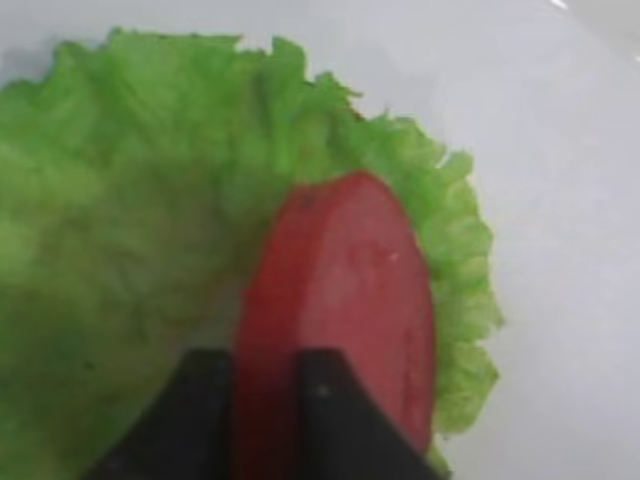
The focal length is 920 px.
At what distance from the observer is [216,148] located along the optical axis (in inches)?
6.93

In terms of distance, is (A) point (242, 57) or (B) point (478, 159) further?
(B) point (478, 159)

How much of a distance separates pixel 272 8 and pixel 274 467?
4.46 inches

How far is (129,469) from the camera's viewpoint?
0.09 meters

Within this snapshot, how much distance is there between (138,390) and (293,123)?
0.195 feet

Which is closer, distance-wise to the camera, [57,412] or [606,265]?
[57,412]

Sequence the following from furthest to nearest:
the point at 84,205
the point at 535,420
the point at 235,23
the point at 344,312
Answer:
the point at 535,420, the point at 235,23, the point at 84,205, the point at 344,312

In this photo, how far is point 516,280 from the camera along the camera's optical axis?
213 millimetres

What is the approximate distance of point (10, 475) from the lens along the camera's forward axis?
0.17 m

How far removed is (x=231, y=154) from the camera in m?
0.18

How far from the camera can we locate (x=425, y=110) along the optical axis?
0.677ft

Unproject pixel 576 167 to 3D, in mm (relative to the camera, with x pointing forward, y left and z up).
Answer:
(214, -58, 17)

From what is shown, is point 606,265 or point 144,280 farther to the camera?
point 606,265

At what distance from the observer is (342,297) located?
138mm

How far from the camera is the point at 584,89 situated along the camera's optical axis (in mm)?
214

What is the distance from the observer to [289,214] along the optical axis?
0.14 metres

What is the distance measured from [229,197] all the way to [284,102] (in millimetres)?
21

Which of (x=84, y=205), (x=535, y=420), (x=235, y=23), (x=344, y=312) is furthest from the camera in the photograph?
(x=535, y=420)

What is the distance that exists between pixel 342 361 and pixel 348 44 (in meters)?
0.10

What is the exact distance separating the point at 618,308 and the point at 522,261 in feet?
0.09

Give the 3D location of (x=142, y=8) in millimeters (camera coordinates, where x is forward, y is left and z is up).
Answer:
(192, 37, 49)

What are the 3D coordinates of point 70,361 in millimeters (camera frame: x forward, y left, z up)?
(171, 47, -23)

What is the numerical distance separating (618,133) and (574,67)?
0.02 meters
